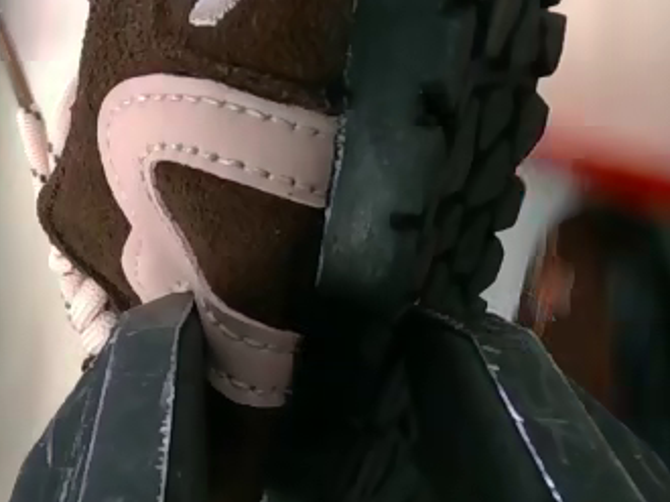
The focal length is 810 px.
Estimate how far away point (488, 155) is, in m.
0.098
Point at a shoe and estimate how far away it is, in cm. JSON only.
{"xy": [303, 120], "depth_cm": 8.8}
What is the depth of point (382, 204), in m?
0.087
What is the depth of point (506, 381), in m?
0.077
